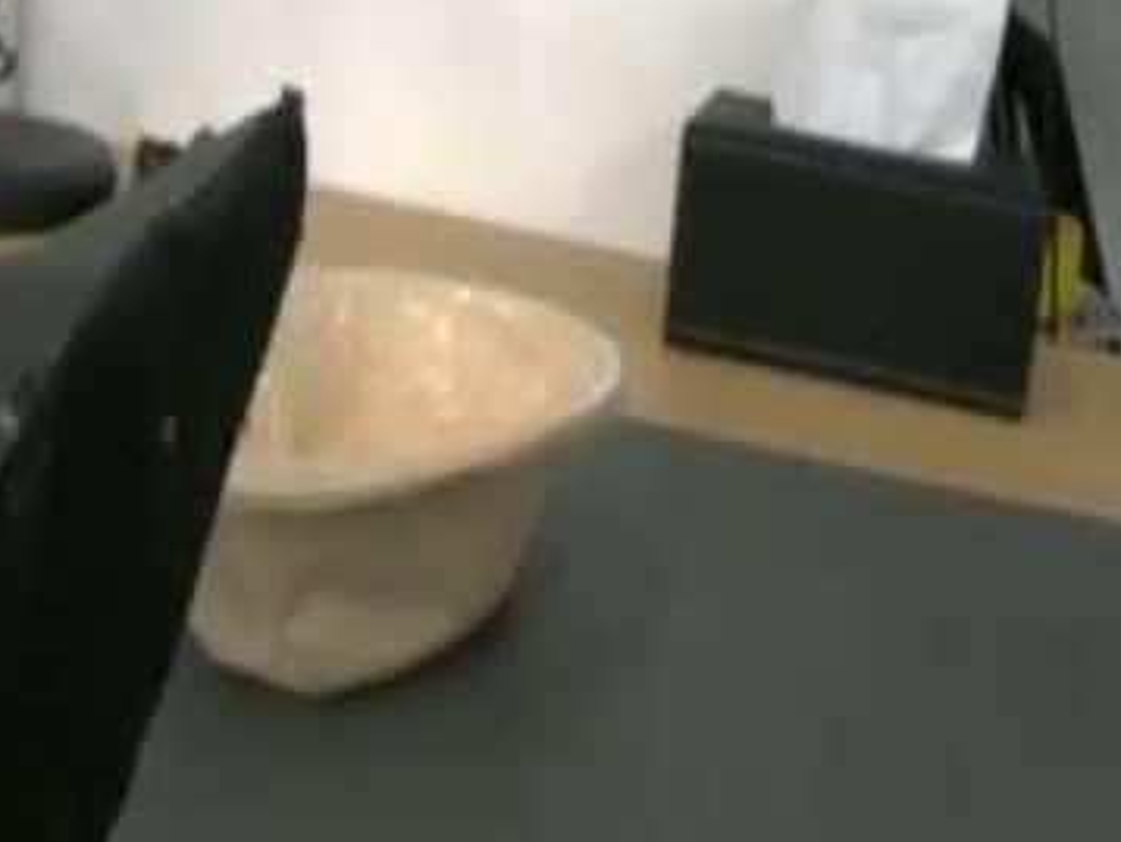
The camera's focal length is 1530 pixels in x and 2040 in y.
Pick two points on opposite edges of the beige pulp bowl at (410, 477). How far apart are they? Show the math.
Actual span: about 15.7 cm
Opposite edges: (343, 689), (471, 287)
Span in the image = sqrt((471 - 343)^2 + (689 - 287)^2) = 422 px
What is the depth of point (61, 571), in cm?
9.6
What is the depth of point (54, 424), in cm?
9.5
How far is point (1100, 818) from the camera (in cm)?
49.3
